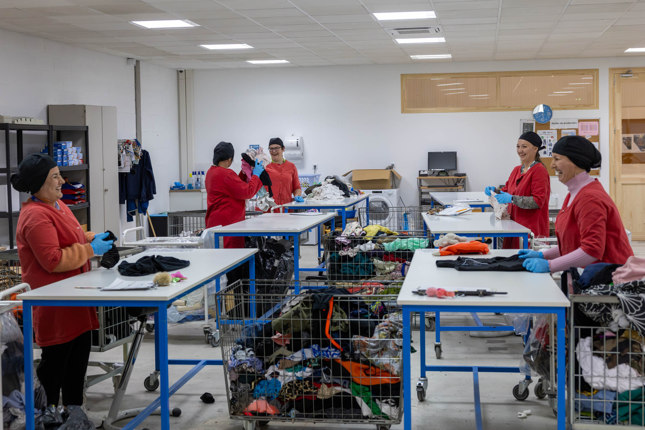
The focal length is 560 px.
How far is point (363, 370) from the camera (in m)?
2.451
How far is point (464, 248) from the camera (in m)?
3.104
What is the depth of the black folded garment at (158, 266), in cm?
282.8
